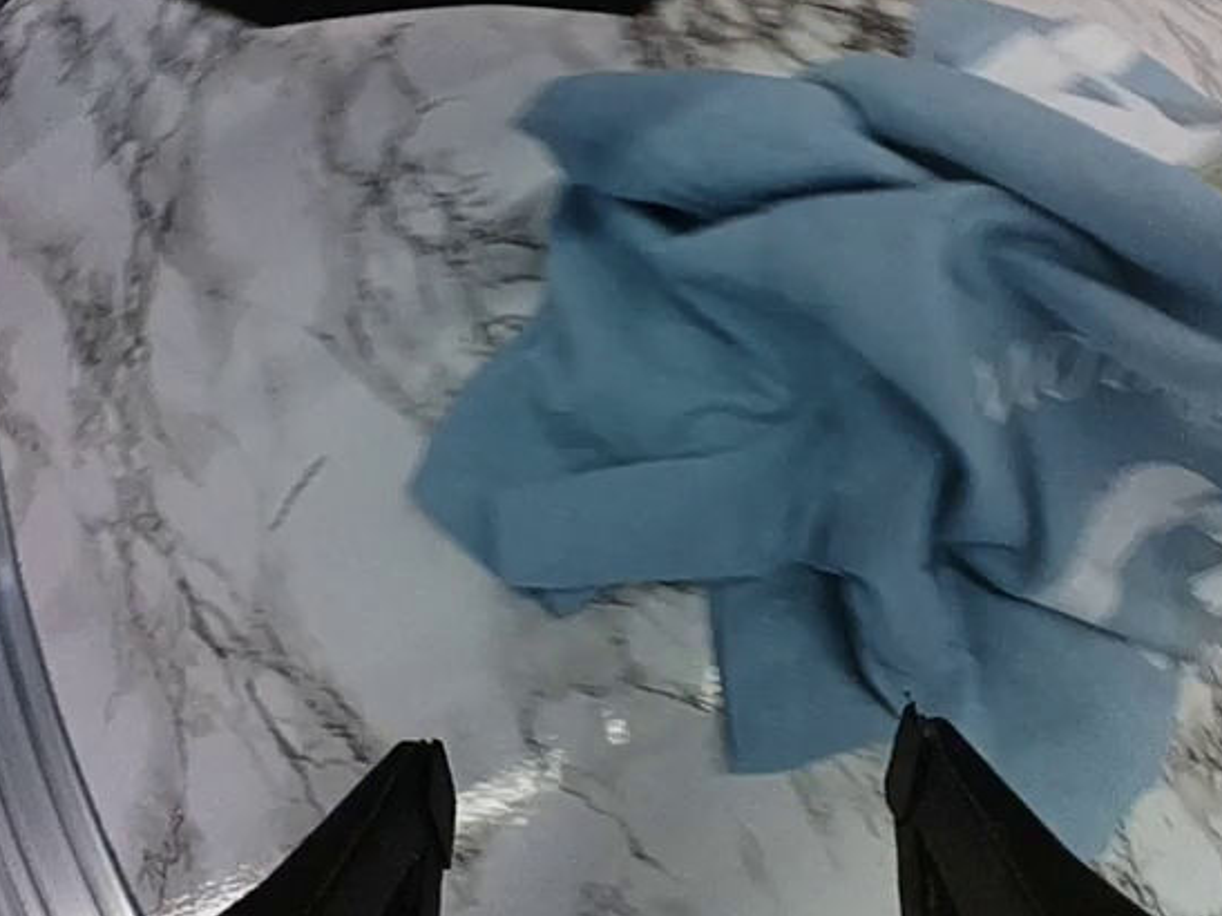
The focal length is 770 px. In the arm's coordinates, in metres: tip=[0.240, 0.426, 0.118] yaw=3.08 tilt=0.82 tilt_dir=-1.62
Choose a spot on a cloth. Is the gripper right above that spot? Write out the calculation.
Cloth: pixel (896, 363)
Spot straight below the gripper: (659, 728)
Gap right in the picture ≈ 0.050 m
Gap up in the picture ≈ 0.073 m
Picture right, in the arm's axes = (cos(yaw), sin(yaw)) = (cos(3.08), sin(3.08)) = (-0.998, 0.062)
Picture up, in the arm's axes = (-sin(yaw), cos(yaw)) = (-0.062, -0.998)
Move = gap right × picture right + gap up × picture up = 0.050 × (-0.998, 0.062) + 0.073 × (-0.062, -0.998) = (-0.054, -0.070) m
New position = tip + move = (0.240, 0.426) + (-0.054, -0.070) = (0.186, 0.356) m
Distance to move = √((-0.054)² + (-0.070)²) = 0.088 m
Lined up (within 0.02 m)? 0.088 ≥ 0.02, so no
